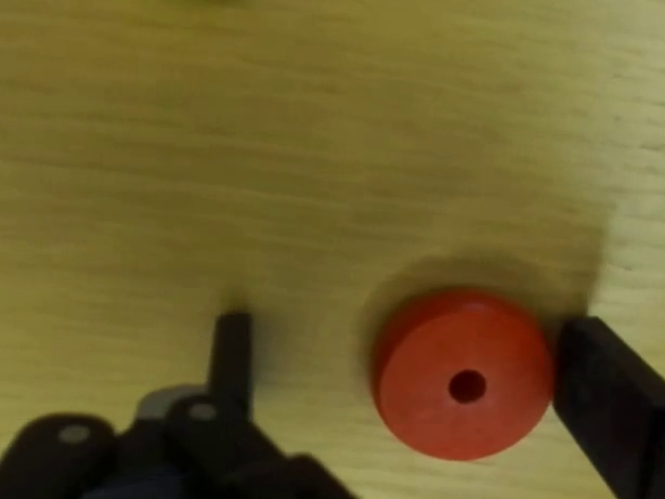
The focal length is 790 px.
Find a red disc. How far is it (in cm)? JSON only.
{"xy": [464, 359], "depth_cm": 15.9}
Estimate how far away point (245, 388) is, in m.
0.130
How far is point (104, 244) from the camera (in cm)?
16.0
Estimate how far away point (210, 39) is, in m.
0.145
